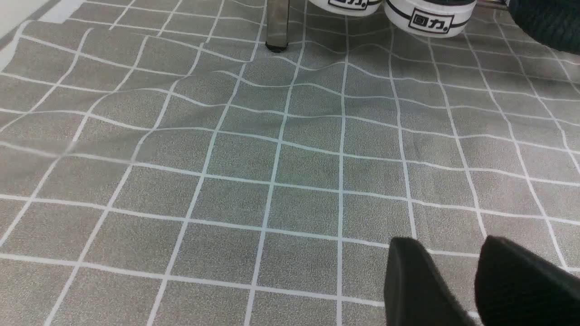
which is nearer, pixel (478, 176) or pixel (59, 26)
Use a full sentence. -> Between pixel (478, 176) and pixel (59, 26), the one closer to the camera is pixel (478, 176).
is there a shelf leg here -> Yes
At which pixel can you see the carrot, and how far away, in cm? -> I don't see the carrot anywhere in the frame.
